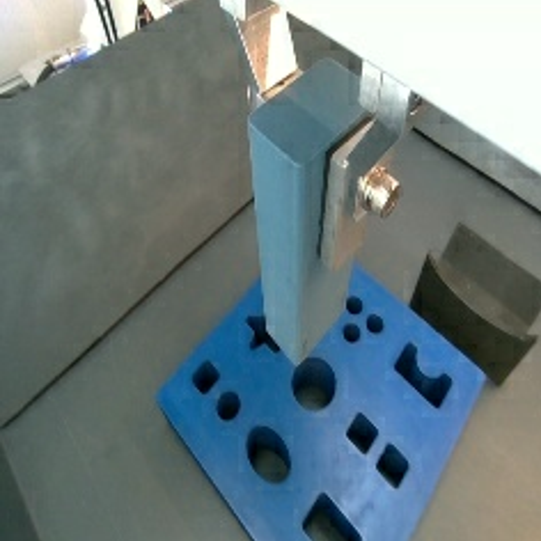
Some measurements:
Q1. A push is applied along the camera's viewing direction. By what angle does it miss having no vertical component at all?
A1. around 50°

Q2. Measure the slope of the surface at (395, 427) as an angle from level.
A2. around 1°

